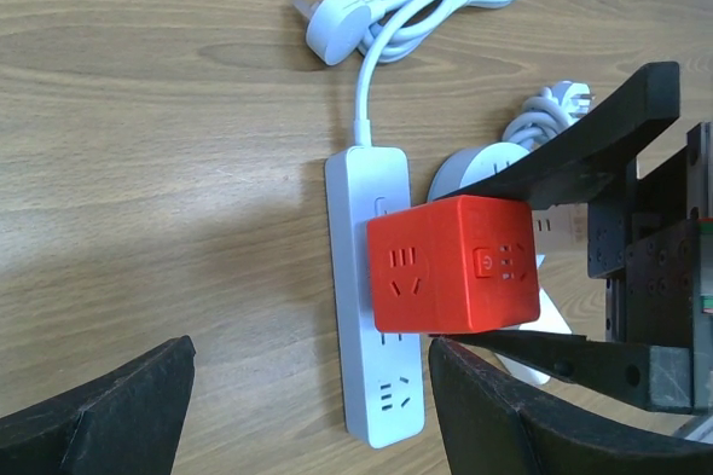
Question: How far must you still advance to be level with the round white adapter at (473, 164)? [centimetres] Round it.
Answer: roughly 17 centimeters

Question: Align with the round white adapter at (473, 164): left or right?
Answer: right

